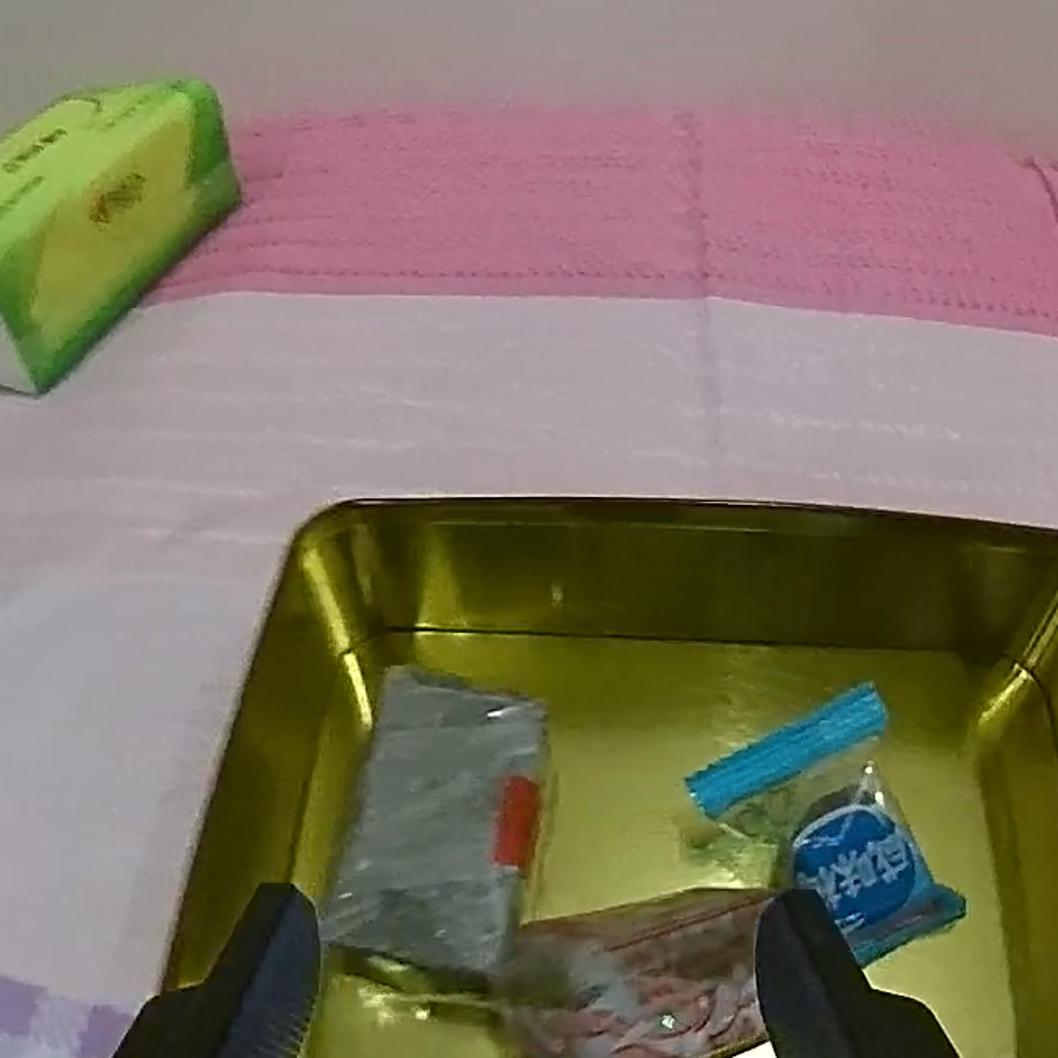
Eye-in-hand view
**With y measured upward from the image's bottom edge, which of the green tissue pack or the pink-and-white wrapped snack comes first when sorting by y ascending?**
The pink-and-white wrapped snack

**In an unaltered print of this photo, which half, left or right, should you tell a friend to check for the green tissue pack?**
Left

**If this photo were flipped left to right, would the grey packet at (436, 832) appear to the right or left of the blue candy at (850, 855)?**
Right

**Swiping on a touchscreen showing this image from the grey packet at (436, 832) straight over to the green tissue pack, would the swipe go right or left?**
Left

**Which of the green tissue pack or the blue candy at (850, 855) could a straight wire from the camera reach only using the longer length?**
The green tissue pack

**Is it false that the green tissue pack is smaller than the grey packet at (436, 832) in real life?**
Yes

